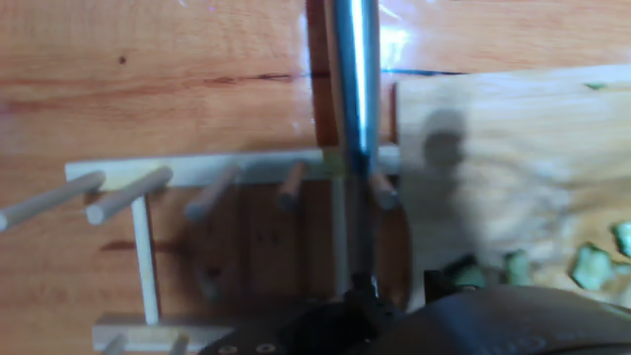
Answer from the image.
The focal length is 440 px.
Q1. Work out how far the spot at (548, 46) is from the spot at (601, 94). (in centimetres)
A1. About 4.4 cm

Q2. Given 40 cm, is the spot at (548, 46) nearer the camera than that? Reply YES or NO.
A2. YES

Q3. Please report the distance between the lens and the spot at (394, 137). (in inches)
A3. About 11.4 in

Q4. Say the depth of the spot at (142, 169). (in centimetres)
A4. About 28.7 cm

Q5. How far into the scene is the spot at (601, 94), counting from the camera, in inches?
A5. About 10.9 in

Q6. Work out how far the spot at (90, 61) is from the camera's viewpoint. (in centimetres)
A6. About 28.7 cm

